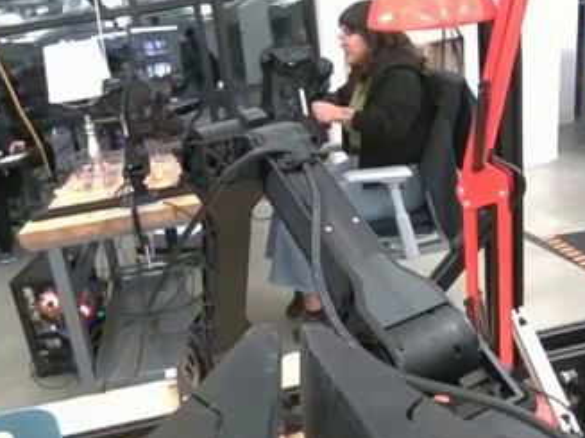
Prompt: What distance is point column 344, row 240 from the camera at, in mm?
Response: 410 mm.

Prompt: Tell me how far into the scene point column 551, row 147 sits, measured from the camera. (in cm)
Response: 483.3 cm.

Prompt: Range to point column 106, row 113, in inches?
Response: 91.1 in.

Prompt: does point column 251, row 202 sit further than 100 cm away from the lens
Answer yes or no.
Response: No.

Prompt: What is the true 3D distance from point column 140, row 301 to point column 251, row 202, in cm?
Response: 237.1 cm.

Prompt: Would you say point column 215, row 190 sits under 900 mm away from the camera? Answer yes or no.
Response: Yes.

